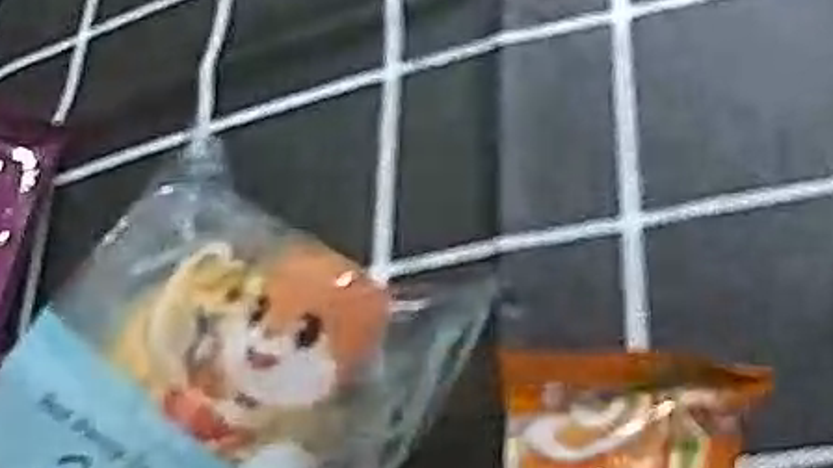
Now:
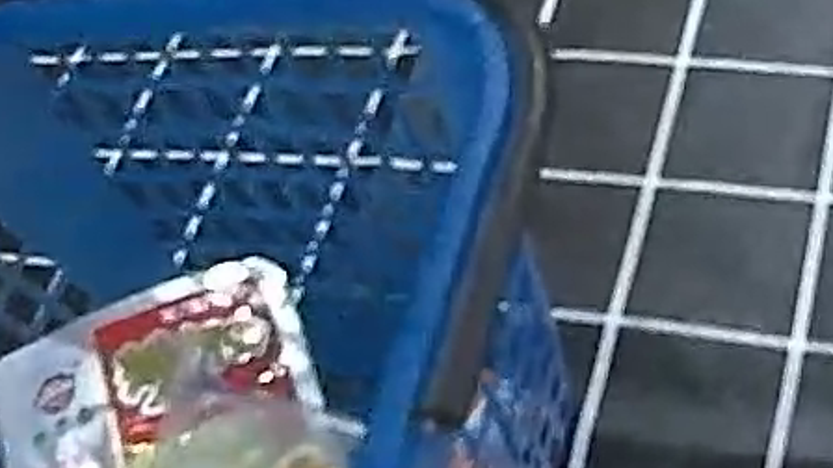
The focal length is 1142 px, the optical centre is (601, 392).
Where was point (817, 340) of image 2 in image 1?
out of view
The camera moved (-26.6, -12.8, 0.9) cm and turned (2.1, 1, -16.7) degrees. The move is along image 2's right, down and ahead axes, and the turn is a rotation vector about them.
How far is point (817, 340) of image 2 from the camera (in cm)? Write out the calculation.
In image 1: out of view, so can't triangulate
Depth by eye ≈ 30.3 cm
